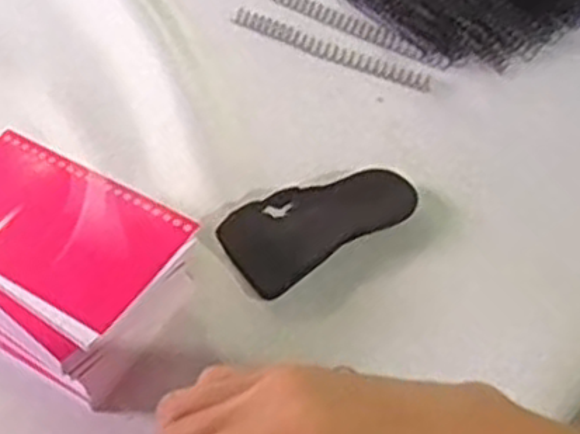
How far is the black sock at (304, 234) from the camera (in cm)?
53.8
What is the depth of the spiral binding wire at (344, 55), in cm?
64.7
